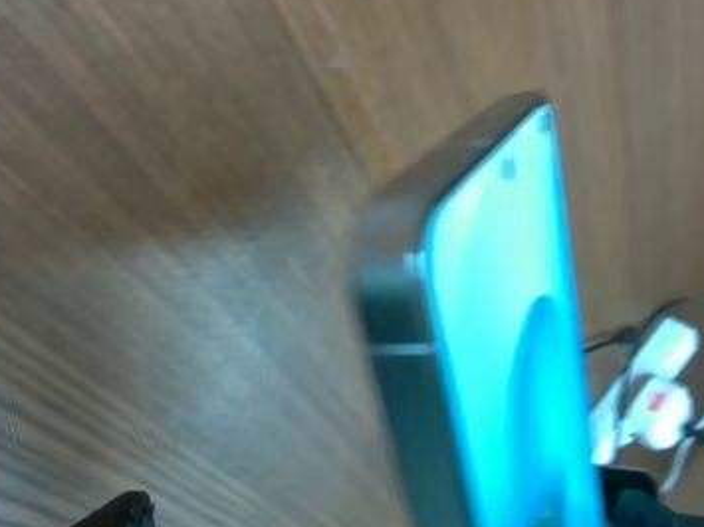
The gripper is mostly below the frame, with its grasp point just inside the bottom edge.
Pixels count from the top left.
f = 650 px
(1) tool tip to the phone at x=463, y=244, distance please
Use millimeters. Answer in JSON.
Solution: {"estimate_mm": 49}
